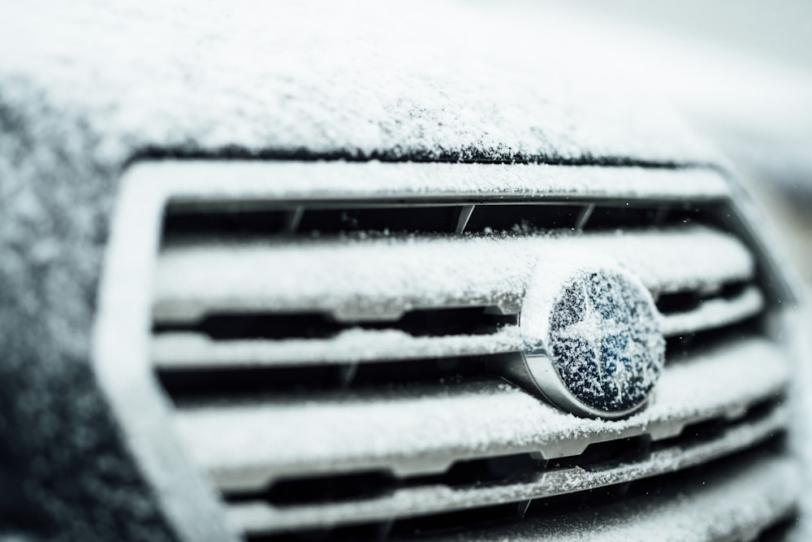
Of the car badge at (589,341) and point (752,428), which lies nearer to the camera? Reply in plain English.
It looks like the car badge at (589,341) is nearer.
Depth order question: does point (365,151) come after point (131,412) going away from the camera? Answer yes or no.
yes
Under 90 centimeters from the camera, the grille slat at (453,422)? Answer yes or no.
no
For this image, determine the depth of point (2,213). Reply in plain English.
It's about 108 centimeters away.
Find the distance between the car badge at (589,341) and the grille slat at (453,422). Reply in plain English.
The distance is about 18 centimeters.
